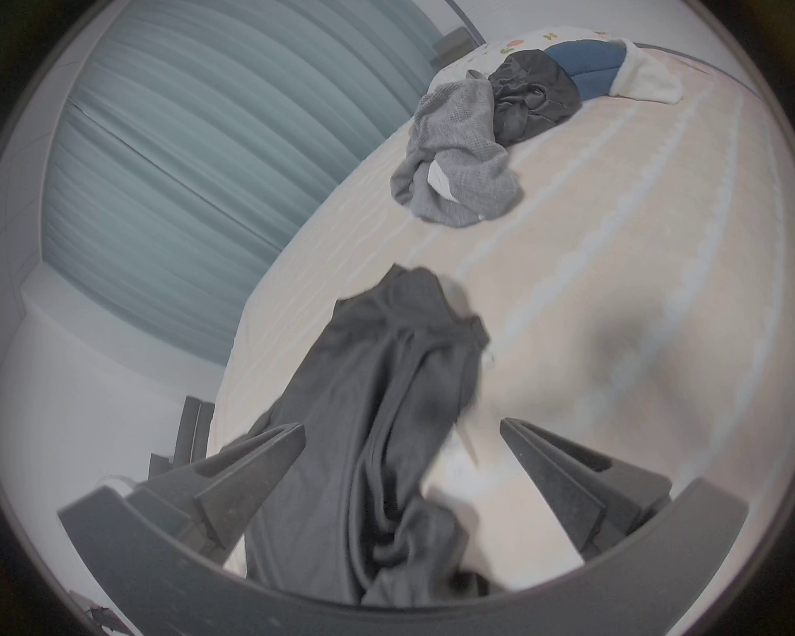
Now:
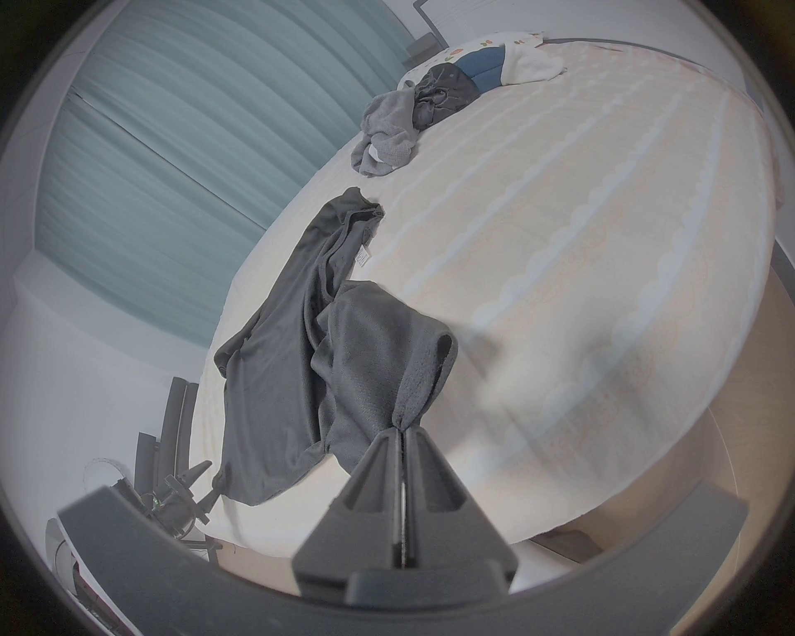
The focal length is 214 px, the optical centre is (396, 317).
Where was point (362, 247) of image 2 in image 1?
[453, 431]
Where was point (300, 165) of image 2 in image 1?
[316, 177]
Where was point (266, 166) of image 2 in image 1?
[278, 178]
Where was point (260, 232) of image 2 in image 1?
[273, 252]
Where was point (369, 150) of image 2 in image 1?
[428, 177]
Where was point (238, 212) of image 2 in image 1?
[248, 229]
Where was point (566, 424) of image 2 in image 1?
out of view
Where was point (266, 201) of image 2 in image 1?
[278, 217]
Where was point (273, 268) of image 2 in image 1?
[281, 332]
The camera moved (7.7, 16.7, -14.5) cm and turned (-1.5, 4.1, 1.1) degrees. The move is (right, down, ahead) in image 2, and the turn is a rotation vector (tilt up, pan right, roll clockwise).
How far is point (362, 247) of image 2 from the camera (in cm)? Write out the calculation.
Same point in image 1: (453, 431)
Lens distortion: too large to triangulate
Depth: about 28.5 cm
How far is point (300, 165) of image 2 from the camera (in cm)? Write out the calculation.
Same point in image 1: (316, 177)
Lens distortion: too large to triangulate
Depth: about 118.1 cm
